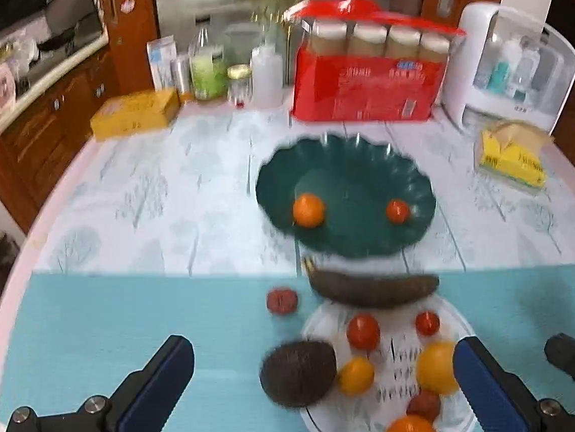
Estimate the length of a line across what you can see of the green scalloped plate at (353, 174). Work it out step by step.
Actual size ≈ 23.9 cm
Edge pixels: (258, 176), (433, 213)
Size in pixels = √((433 - 258)² + (213 - 176)²) = 179 px
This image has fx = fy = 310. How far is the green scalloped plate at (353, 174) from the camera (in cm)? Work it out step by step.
Depth = focal length · actual size / size in pixels = 310 · 23.9 / 179 = 41.4 cm
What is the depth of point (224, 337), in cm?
29.3
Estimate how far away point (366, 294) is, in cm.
30.2
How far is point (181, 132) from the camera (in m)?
0.510
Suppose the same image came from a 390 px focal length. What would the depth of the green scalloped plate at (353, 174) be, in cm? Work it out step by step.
Depth = focal length · actual size / size in pixels = 390 · 23.9 / 179 = 52.1 cm
